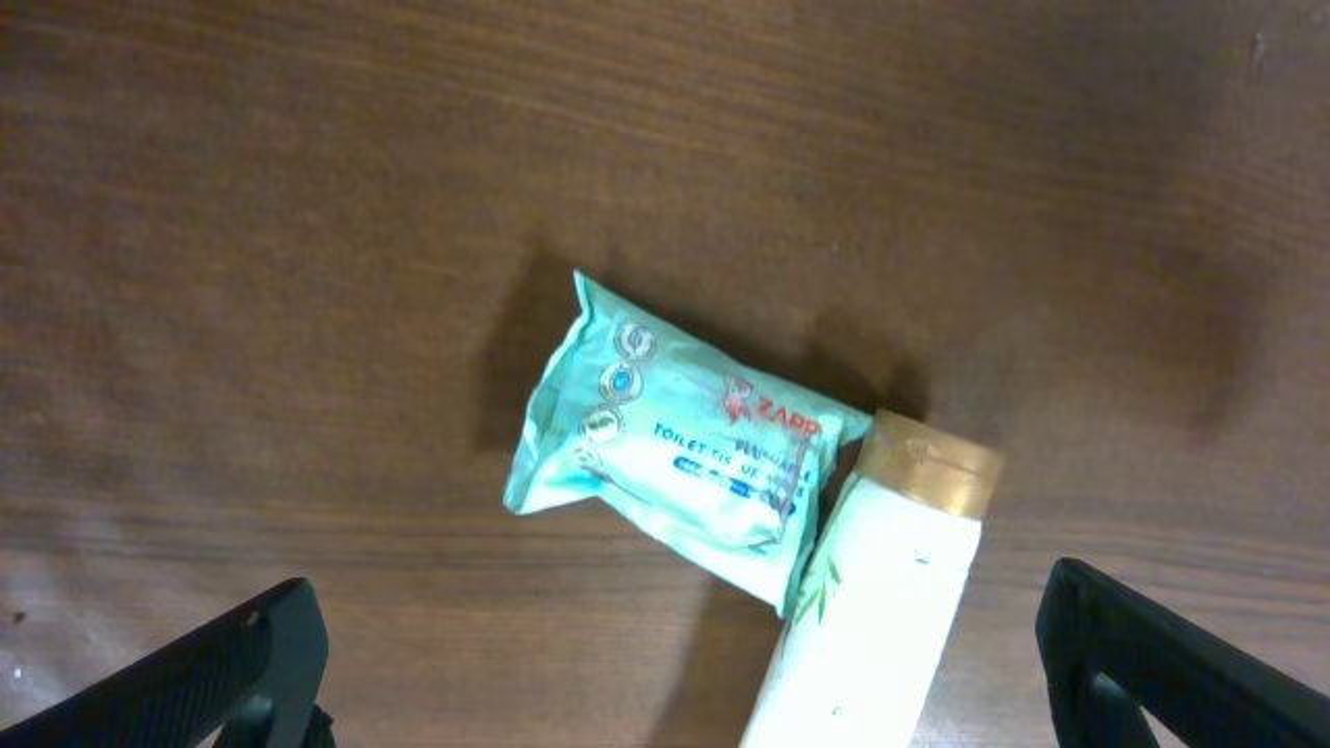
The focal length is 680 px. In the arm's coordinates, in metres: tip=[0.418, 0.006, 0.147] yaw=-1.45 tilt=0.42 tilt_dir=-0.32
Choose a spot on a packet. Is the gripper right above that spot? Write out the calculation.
Packet: pixel (672, 433)
Where the gripper would land: (589, 451)
Gap right in the image ≈ 0.028 m
Gap up in the image ≈ 0.006 m
Image right, in the arm's axes = (cos(yaw), sin(yaw)) = (cos(-1.45), sin(-1.45)) = (0.121, -0.993)
Image up, in the arm's axes = (-sin(yaw), cos(yaw)) = (0.993, 0.121)
Move = gap right × image right + gap up × image up = 0.028 × (0.121, -0.993) + 0.006 × (0.993, 0.121) = (0.009, -0.027) m
Target = tip + move = (0.418, 0.006) + (0.009, -0.027) = (0.427, -0.021) m
Distance to move = √(0.009² + (-0.027)²) = 0.028 m
Lined up (within 0.02 m)? 0.028 ≥ 0.02, so no
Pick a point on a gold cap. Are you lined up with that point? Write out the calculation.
Gold cap: pixel (921, 460)
Where the gripper would land: (589, 451)
Gap right in the image ≈ 0.114 m
Gap up in the image ≈ -0.005 m
Image right, in the arm's axes = (cos(yaw), sin(yaw)) = (cos(-1.45), sin(-1.45)) = (0.121, -0.993)
Image up, in the arm's axes = (-sin(yaw), cos(yaw)) = (0.993, 0.121)
Move = gap right × image right + gap up × image up = 0.114 × (0.121, -0.993) + (-0.005) × (0.993, 0.121) = (0.009, -0.114) m
Target = tip + move = (0.418, 0.006) + (0.009, -0.114) = (0.427, -0.108) m
Distance to move = √(0.009² + (-0.114)²) = 0.114 m
Lined up (within 0.02 m)? 0.114 ≥ 0.02, so no
